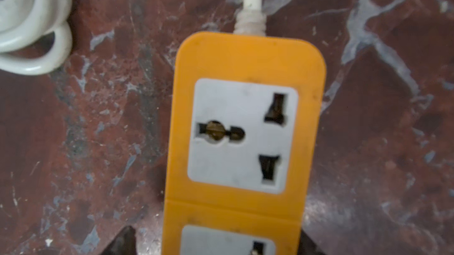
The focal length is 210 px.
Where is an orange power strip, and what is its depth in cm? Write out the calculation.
Pixel: (241, 63)
Edges: (171, 111), (318, 122)
Size in pixels = sqrt((318 - 171)^2 + (122 - 111)^2) = 147 px
Real size: about 4.9 cm
Depth = focal length * real size / size in pixels = 210 * 4.9 / 147 = 7.0 cm
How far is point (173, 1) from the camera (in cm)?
10.0
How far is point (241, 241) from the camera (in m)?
0.08
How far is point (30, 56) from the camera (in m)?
0.11
